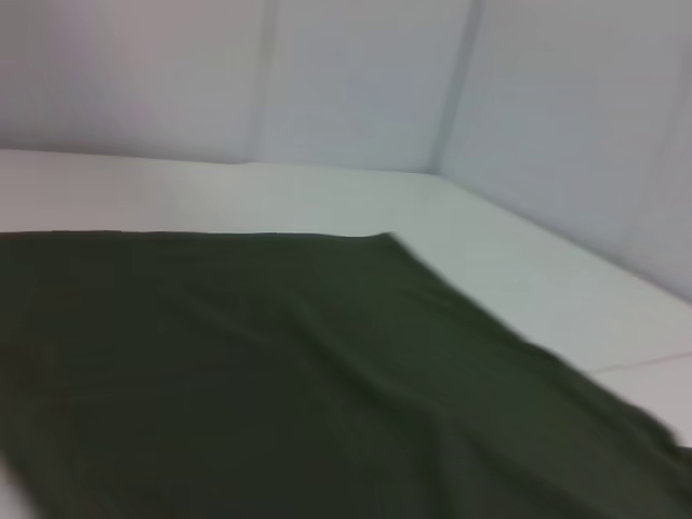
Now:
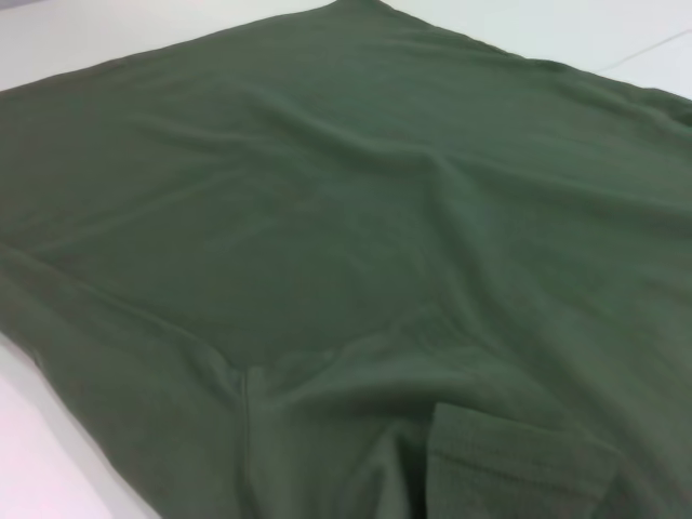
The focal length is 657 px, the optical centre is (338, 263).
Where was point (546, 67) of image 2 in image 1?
[541, 355]
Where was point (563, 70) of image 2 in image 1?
[557, 363]
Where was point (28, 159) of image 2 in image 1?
[66, 305]
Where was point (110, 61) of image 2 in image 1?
[163, 232]
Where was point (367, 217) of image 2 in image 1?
[362, 456]
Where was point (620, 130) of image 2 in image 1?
[602, 438]
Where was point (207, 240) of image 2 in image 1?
[209, 435]
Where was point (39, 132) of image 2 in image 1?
[82, 281]
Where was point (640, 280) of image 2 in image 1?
out of view
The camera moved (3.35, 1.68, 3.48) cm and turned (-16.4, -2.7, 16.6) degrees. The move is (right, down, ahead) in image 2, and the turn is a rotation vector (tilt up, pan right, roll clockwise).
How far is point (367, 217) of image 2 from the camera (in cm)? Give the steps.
In image 1: (362, 456)
Lens distortion: small
With the camera's turn undone = (362, 456) rotated by (16.4, 2.7, -16.6) degrees = (417, 247)
Parallax in x = 417 - 367 = 50 px
Pixels from centre = 417 - 338 = 79 px
Depth = (focal length · move right - pixels from centre · move ahead) / parallax = (657 · 3.35 - 79 · 3.48) / 50 = (2200.95 - 274.92) / 50 = 1926.03 / 50 = 38.5 cm
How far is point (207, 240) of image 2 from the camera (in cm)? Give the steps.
In image 1: (209, 435)
Lens distortion: small
With the camera's turn undone = (209, 435) rotated by (16.4, 2.7, -16.6) degrees = (270, 269)
Parallax in x = 270 - 207 = 63 px
Pixels from centre = 270 - 338 = -68 px
Depth = (focal length · move right - pixels from centre · move ahead) / parallax = (657 · 3.35 - (-68) · 3.48) / 63 = (2200.95 - (-236.64)) / 63 = 2437.59 / 63 = 38.7 cm
